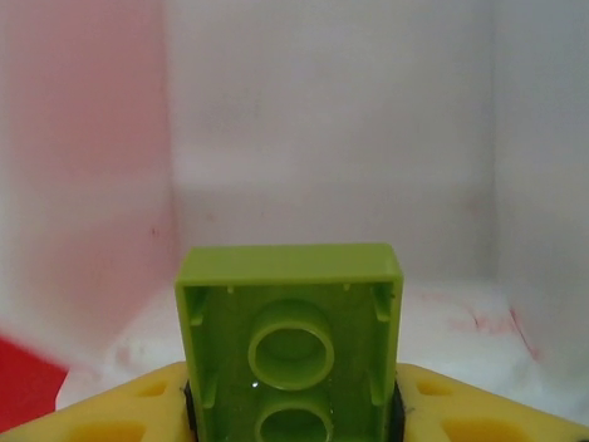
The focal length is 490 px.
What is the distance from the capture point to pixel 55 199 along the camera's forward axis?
0.106 metres

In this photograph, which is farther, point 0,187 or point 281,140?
point 281,140

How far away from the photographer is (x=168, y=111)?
0.497ft

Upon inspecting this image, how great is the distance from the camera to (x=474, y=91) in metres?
0.138

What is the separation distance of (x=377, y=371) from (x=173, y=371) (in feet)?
0.116

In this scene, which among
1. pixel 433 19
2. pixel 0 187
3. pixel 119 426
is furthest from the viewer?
pixel 433 19

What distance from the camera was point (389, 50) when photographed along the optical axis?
0.462 ft

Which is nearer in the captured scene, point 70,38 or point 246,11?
point 70,38

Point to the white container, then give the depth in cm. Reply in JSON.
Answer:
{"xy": [329, 92], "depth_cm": 14.6}

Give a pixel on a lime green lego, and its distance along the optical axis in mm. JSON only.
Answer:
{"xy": [291, 361], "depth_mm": 77}

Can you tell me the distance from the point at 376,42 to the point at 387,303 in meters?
0.095

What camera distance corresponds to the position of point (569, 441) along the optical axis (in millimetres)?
64

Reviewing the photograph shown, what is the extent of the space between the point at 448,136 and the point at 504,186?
0.021m

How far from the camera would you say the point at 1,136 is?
0.090 metres

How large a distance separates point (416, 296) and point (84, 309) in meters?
0.094

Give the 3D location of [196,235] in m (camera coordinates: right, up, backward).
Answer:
(-0.032, -0.005, -0.159)

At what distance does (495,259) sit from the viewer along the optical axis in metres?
0.145

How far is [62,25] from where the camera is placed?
4.11 inches

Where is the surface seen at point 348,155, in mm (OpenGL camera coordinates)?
(16, 20, -148)
